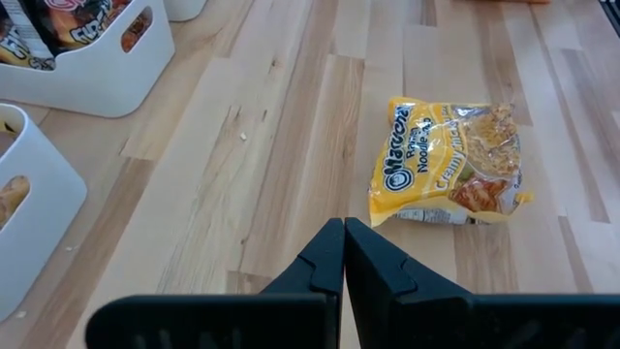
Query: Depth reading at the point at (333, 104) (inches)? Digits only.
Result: 12.7
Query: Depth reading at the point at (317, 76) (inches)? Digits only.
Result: 13.6
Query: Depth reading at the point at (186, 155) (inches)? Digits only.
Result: 11.3
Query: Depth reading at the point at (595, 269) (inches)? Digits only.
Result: 9.5
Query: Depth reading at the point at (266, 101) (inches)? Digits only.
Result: 12.7
